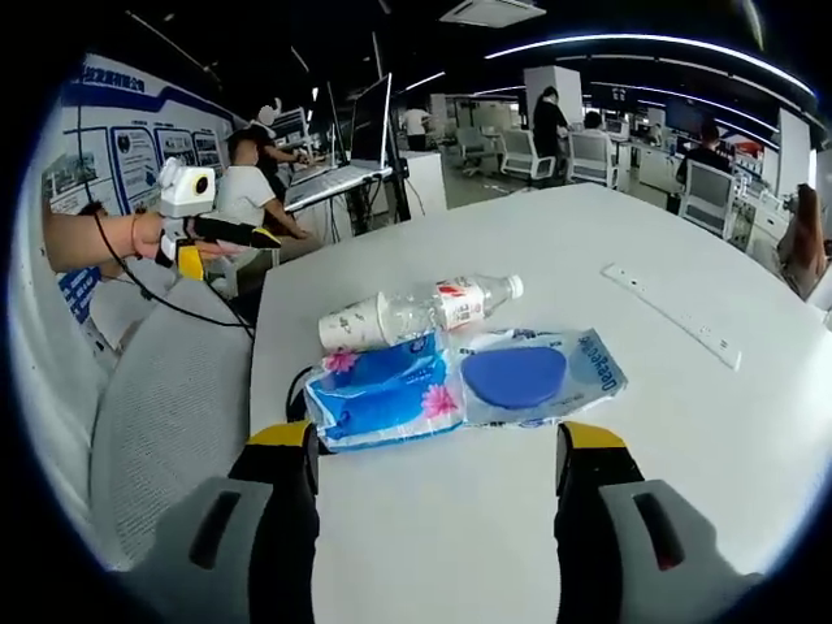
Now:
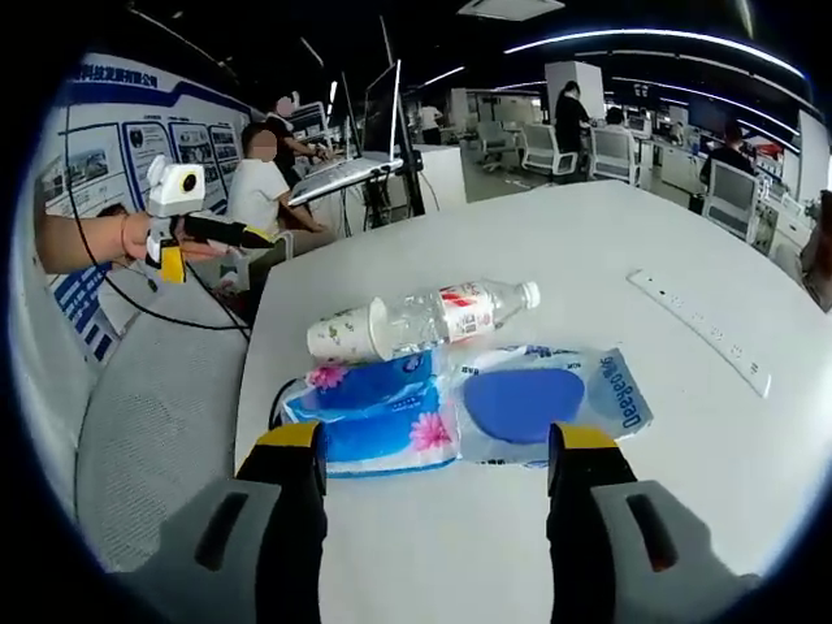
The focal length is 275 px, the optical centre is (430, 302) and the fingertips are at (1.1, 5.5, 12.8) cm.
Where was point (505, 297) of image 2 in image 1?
[492, 289]
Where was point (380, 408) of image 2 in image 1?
[396, 381]
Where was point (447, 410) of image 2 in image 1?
[453, 380]
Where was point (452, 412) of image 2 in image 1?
[458, 381]
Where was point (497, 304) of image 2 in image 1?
[487, 295]
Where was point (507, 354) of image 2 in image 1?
[497, 336]
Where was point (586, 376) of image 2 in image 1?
[568, 352]
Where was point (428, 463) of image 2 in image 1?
[438, 428]
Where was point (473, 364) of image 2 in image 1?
[469, 346]
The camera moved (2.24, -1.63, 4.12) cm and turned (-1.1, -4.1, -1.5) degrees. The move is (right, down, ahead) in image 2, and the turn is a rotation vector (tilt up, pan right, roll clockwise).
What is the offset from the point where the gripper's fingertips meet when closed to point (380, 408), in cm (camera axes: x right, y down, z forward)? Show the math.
In image 1: (396, 381)
Lens distortion: too large to triangulate
Depth by eye: about 19.3 cm
Right of the camera: about -3.8 cm
Down from the camera: about 8.0 cm
From the fingertips = (right, down, depth) - fingertips = (-3.8, 8.0, 19.3) - (1.1, 5.5, 12.8) = (-4.9, 2.5, 6.5) cm
Between the fingers? no
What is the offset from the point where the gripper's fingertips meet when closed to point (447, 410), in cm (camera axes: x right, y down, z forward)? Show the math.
In image 1: (453, 380)
Lens distortion: too large to triangulate
Depth by eye: about 19.5 cm
Right of the camera: about 1.3 cm
Down from the camera: about 8.1 cm
From the fingertips = (right, down, depth) - fingertips = (1.3, 8.1, 19.5) - (1.1, 5.5, 12.8) = (0.2, 2.6, 6.7) cm
Between the fingers? no
